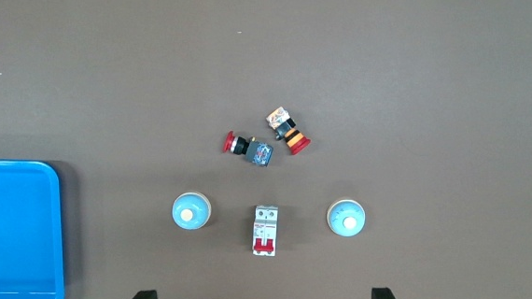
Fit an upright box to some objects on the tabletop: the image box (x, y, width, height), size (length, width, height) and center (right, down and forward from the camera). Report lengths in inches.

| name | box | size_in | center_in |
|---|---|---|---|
| white circuit breaker | [253, 206, 25, 50] | [2.9, 1.3, 2.8] | [0.0, 5.1, 23.2] |
| blue round button | [172, 192, 39, 38] | [2.3, 2.2, 1.9] | [-4.8, 3.9, 23.9] |
| blue round button | [327, 199, 38, 38] | [2.3, 2.2, 1.6] | [5.2, 4.4, 23.4] |

